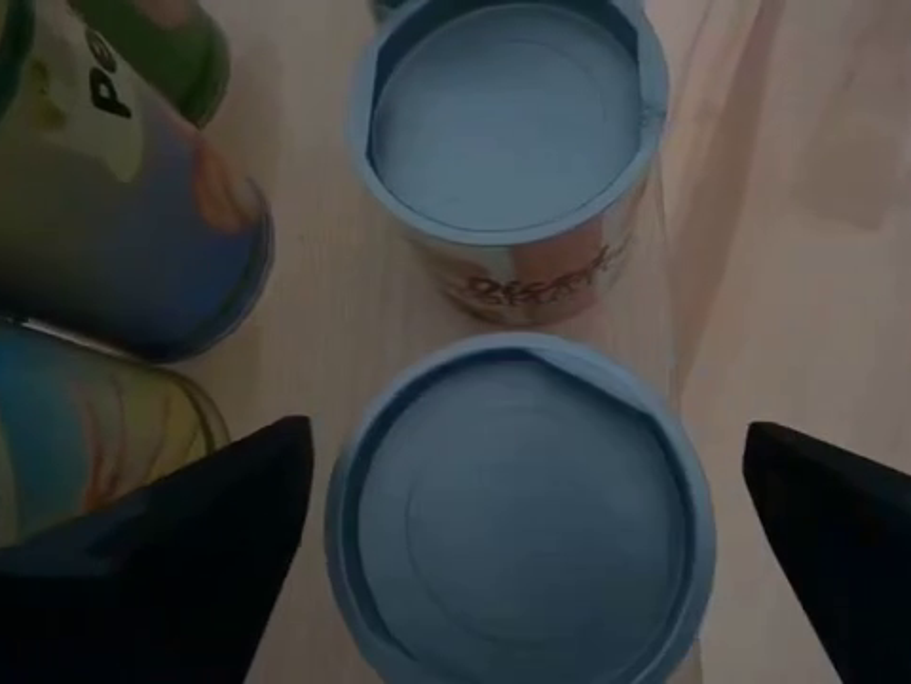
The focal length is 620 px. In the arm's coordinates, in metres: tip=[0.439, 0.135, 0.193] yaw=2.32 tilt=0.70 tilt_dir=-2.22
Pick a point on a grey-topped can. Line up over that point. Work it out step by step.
Grey-topped can: pixel (522, 504)
Where the gripper would land: (544, 455)
Error right in the picture: about -0.003 m
Error up in the picture: about -0.009 m
Picture right, in the arm's axes = (cos(yaw), sin(yaw)) = (cos(2.32), sin(2.32)) = (-0.681, 0.732)
Picture up, in the arm's axes = (-sin(yaw), cos(yaw)) = (-0.732, -0.681)
Move = error right * picture right + error up * picture up = -0.003 * (-0.681, 0.732) + (-0.009) * (-0.732, -0.681) = (0.009, 0.004) m
Target = tip + move = (0.439, 0.135) + (0.009, 0.004) = (0.448, 0.139) m
Distance to move = sqrt(0.009^2 + 0.004^2) = 0.010 m
Lined up before the move (within 0.02 m)? 0.010 < 0.02, so yes
